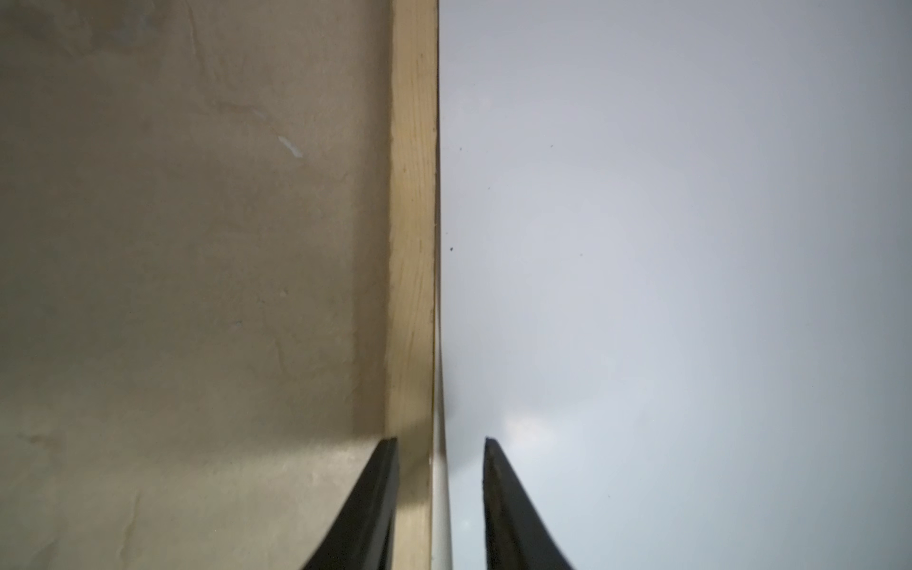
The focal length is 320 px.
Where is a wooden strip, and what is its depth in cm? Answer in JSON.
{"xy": [413, 129], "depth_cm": 11.6}
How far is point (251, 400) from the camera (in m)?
0.115
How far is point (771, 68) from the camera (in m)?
0.147
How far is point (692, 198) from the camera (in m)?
0.140
